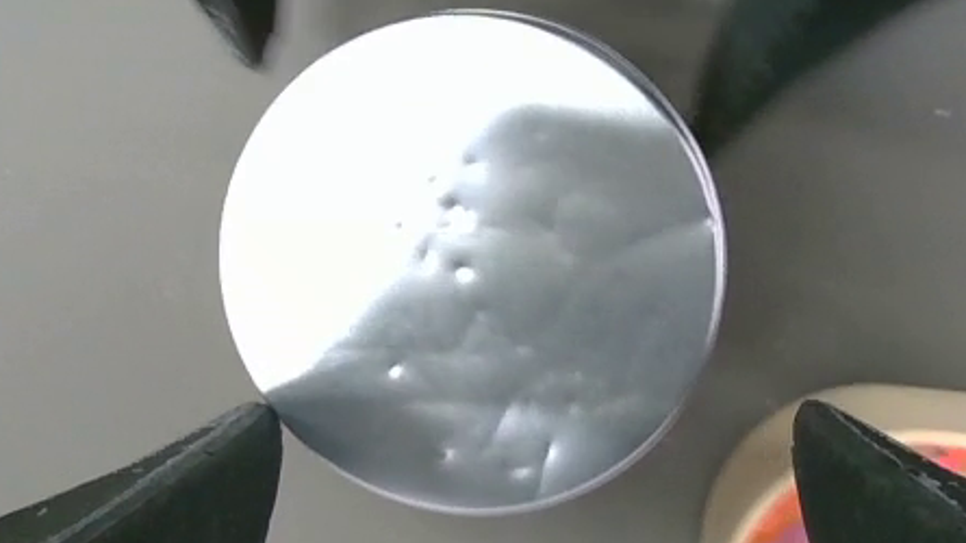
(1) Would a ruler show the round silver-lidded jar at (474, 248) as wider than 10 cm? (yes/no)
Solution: No.
